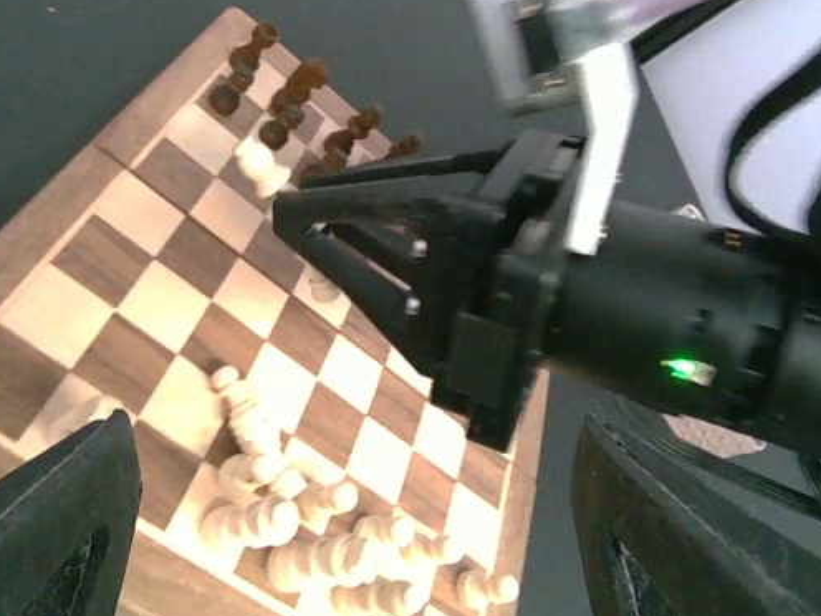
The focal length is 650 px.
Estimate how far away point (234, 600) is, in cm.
23.7
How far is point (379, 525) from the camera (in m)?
0.273
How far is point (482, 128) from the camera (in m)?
0.533
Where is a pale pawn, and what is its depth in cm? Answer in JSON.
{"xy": [477, 588], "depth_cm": 29.0}
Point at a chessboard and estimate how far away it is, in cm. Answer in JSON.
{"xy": [143, 277], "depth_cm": 26.9}
